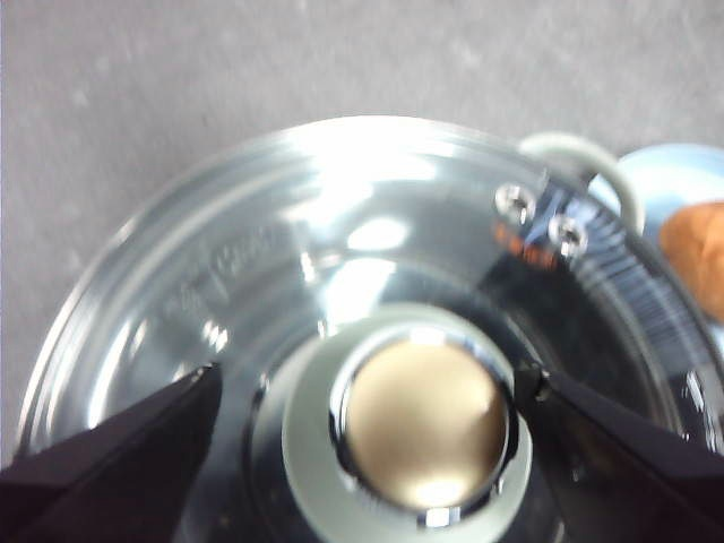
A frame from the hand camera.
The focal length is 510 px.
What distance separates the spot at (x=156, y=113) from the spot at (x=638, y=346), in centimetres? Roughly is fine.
That's roughly 34 centimetres.
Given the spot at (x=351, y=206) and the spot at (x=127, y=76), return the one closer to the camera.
The spot at (x=351, y=206) is in front.
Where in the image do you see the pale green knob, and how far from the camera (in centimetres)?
(x=424, y=424), 12 centimetres
